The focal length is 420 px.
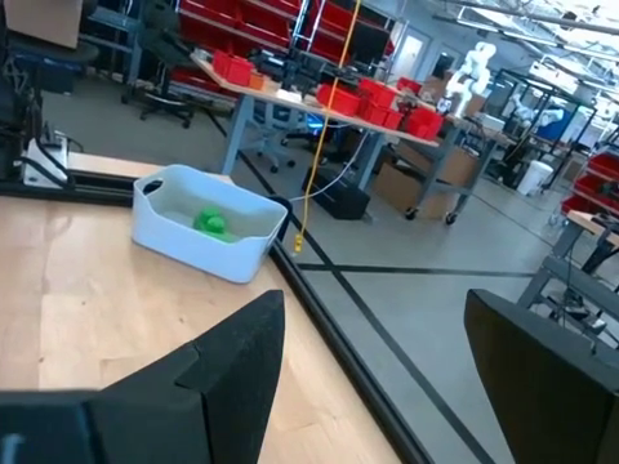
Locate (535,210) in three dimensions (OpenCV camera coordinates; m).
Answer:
(2.862, -0.269, 5.078)

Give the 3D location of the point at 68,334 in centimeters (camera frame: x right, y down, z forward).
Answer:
(-23.0, 9.8, 41.1)

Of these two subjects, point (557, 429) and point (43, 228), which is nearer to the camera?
point (557, 429)

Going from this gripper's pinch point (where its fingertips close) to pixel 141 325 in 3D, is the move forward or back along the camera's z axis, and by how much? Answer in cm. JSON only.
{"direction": "forward", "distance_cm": 34.2}

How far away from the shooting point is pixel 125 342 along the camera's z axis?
0.425 m

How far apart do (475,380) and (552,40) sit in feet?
15.095

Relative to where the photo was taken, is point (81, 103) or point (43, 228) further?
point (81, 103)

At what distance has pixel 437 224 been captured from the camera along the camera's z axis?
12.801ft

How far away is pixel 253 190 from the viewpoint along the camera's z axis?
3.122 m

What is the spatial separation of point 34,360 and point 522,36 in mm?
5822

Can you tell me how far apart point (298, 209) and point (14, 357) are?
108.39 inches

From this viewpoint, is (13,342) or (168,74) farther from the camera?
(168,74)

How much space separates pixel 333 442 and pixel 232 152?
2.609 metres

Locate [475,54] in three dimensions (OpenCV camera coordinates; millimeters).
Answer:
(1314, -1403, 3212)

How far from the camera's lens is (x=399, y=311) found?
229.5 centimetres

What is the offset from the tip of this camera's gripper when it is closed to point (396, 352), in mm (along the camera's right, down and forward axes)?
(398, 553, 1842)

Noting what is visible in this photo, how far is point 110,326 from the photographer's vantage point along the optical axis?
1.427 ft

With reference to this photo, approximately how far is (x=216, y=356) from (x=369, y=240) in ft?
9.859

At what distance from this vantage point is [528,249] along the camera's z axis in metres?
4.241

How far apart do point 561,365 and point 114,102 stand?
408.9cm

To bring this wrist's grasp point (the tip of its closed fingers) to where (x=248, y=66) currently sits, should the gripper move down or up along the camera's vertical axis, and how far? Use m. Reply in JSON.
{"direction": "up", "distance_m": 0.961}

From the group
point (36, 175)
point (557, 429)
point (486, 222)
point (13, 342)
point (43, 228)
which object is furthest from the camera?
point (486, 222)

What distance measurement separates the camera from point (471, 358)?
2.127 meters

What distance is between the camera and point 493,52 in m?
3.223

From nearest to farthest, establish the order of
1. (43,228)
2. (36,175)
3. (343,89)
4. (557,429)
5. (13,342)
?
(557,429), (13,342), (43,228), (36,175), (343,89)

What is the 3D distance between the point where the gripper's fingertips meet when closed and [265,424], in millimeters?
40

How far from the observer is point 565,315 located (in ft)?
8.218
